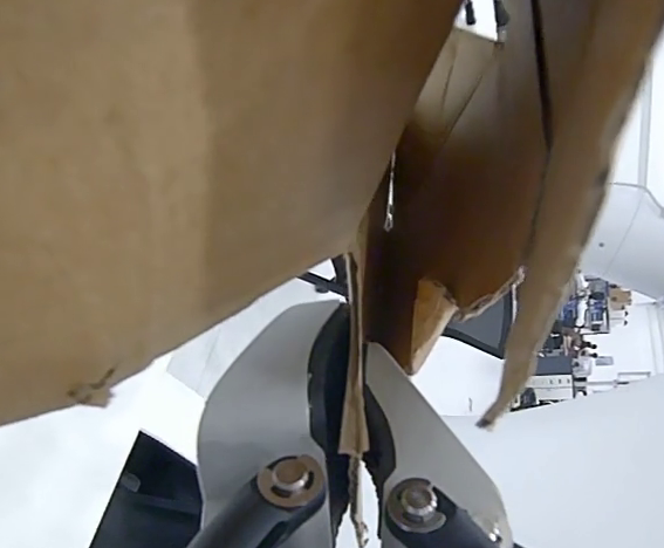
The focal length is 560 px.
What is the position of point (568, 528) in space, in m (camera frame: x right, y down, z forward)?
(0.175, 0.187, 0.384)

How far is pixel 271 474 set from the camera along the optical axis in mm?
86

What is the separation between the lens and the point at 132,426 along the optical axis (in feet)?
1.462

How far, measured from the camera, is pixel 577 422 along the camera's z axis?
0.442 meters

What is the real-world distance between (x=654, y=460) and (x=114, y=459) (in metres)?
0.406

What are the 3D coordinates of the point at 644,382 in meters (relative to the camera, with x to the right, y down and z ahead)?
(0.259, 0.088, 0.444)

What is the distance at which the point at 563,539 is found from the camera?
0.381m

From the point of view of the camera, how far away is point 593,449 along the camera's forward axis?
0.413 metres

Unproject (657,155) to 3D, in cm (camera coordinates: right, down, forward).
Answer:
(337.3, -123.9, 582.6)

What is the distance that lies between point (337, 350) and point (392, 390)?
16 millimetres

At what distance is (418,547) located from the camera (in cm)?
7.7

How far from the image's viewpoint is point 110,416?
42.6 cm

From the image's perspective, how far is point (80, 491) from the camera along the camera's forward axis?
390 mm

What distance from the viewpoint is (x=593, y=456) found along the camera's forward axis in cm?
41.0

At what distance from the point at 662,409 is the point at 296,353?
1.310ft
